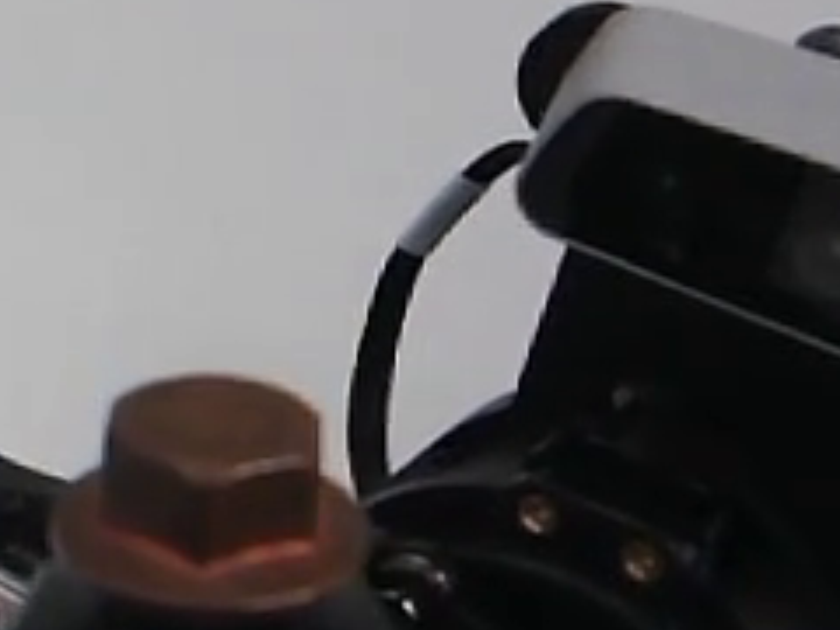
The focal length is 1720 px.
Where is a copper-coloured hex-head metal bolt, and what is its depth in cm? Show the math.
Pixel: (204, 505)
Edge pixels: (210, 376), (210, 610)
Size in the image = 610 - 376 = 234 px
Actual size ≈ 1.4 cm
Depth = focal length * actual size / size in the image = 1720 * 1.4 / 234 = 10.3 cm
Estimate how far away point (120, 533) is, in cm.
10.1
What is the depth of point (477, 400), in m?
0.711
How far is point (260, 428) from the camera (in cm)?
10.1
